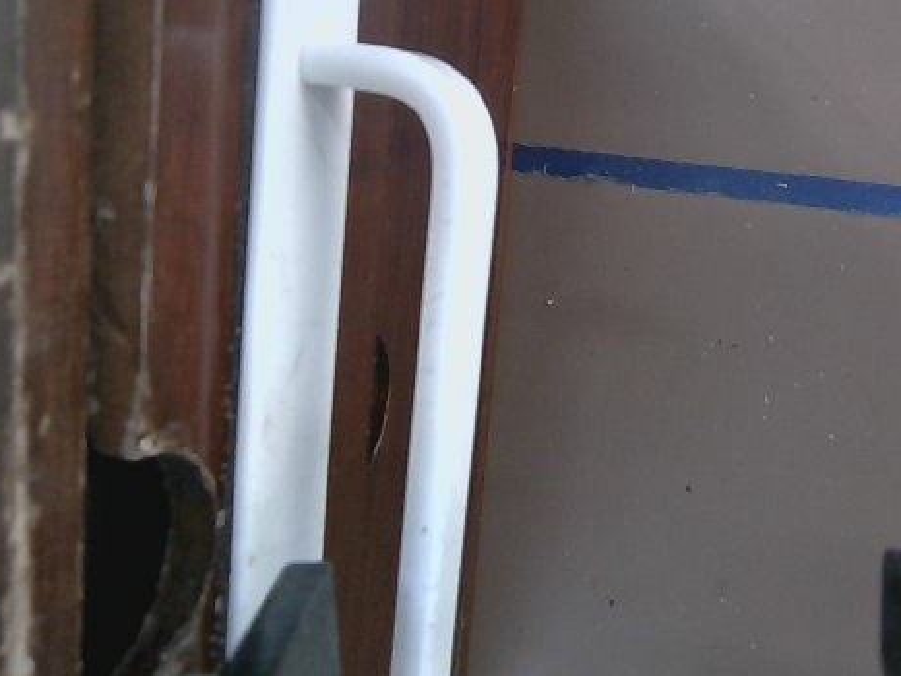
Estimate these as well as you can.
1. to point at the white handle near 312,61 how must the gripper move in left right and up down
Left by 0.047 m, up by 0.089 m.
